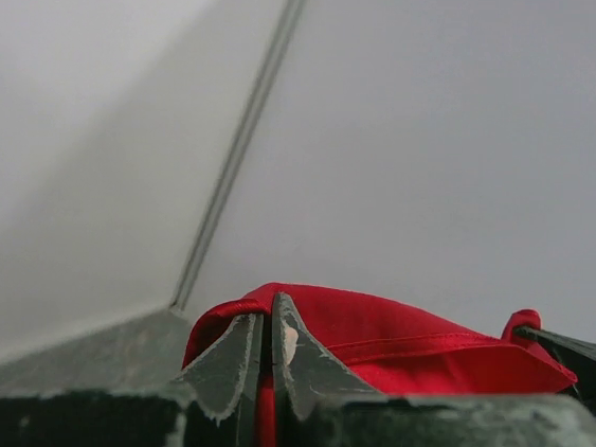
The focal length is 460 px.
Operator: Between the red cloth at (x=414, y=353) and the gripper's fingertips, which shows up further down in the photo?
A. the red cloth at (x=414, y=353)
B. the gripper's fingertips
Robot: A
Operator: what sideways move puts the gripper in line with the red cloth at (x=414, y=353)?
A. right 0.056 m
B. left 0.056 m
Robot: A
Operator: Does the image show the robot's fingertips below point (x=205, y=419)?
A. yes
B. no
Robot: B
